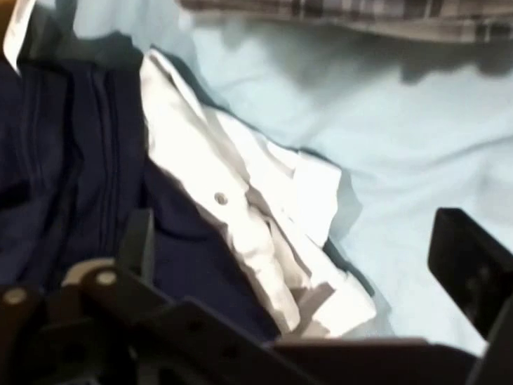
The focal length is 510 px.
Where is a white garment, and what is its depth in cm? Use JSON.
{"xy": [260, 187], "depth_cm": 31.3}
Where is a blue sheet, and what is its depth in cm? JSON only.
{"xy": [490, 129], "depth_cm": 26.1}
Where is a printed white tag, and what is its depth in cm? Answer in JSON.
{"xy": [16, 31], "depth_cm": 25.7}
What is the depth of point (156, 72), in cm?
30.9
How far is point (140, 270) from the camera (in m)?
0.126
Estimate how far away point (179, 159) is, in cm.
30.9
